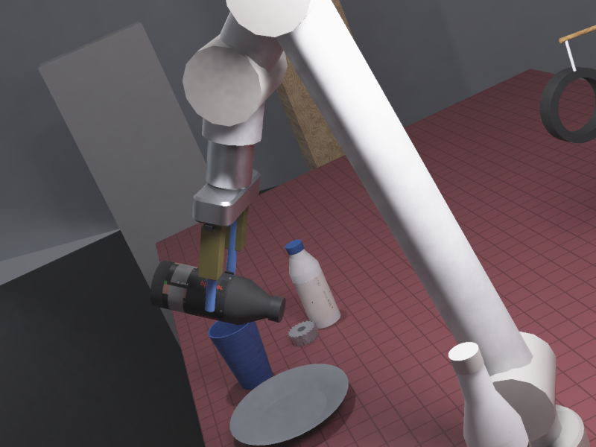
- the cup seen at (x=242, y=352) camera depth: 1.39 m
- estimated 3D distance, the gear seen at (x=303, y=333) to the bottle seen at (x=311, y=286): 0.08 m
- farther item, the spot at (x=328, y=219) vs the gear seen at (x=303, y=333): the spot at (x=328, y=219)
- closest to lens, the plate seen at (x=289, y=404) or the spot at (x=292, y=222): the plate seen at (x=289, y=404)
- camera-to-bottle seen at (x=311, y=286) distance: 1.49 m
- the spot at (x=207, y=46) z-depth: 0.89 m
- distance camera to the spot at (x=311, y=341): 1.49 m
- camera depth of the spot at (x=274, y=328): 1.60 m
